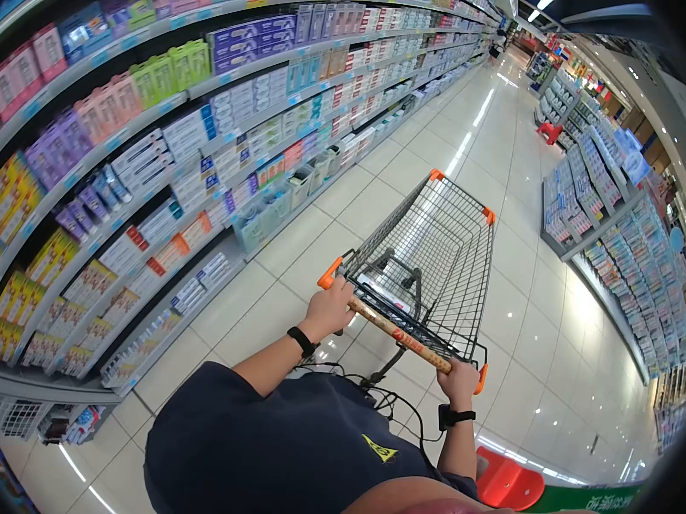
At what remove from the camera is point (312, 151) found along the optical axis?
5.062ft

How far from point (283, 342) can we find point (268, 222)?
3.548 feet

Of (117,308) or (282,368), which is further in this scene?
(117,308)

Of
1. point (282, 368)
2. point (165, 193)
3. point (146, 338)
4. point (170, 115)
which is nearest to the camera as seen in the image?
point (282, 368)

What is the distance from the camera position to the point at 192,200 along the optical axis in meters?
0.919

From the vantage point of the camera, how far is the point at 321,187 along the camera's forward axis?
179.1 cm

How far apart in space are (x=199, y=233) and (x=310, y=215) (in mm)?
842

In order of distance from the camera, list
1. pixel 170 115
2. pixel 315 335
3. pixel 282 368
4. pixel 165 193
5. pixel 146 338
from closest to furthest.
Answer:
pixel 282 368 → pixel 315 335 → pixel 170 115 → pixel 165 193 → pixel 146 338

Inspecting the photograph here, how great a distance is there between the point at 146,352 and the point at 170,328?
0.203m

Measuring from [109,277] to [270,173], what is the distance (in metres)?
0.954

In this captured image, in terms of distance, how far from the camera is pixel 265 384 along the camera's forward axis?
415 mm

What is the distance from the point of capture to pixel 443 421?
0.512m

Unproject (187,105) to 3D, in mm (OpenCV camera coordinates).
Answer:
(-474, -467, 607)

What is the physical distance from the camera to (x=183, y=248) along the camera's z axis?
1.054 meters

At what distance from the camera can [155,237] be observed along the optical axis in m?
0.823

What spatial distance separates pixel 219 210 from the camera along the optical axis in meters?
1.166

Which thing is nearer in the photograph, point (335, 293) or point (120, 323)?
point (335, 293)

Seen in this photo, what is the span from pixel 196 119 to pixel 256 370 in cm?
78.7

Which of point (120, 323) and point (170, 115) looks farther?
point (120, 323)

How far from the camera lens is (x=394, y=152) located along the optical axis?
2526 millimetres

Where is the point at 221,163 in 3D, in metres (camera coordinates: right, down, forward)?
(-0.495, -0.383, 0.945)

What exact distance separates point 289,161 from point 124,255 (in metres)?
0.999

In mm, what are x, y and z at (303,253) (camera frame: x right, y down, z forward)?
(-257, -24, 1706)
